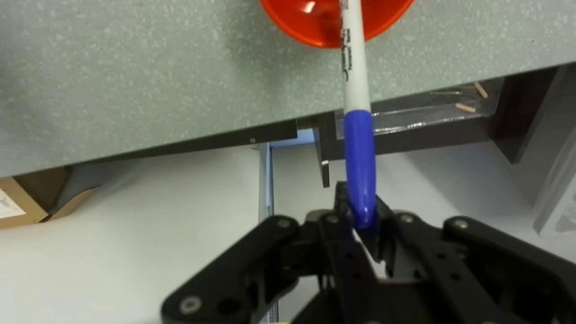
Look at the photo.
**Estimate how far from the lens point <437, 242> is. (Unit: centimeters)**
about 10.4 centimeters

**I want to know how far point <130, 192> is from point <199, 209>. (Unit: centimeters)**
about 17.7 centimeters

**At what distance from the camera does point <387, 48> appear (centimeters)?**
about 28.2 centimeters

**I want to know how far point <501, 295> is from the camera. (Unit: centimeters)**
about 10.6 centimeters

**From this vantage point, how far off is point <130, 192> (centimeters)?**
about 76.8 centimeters

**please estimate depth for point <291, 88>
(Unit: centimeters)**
about 30.5 centimeters

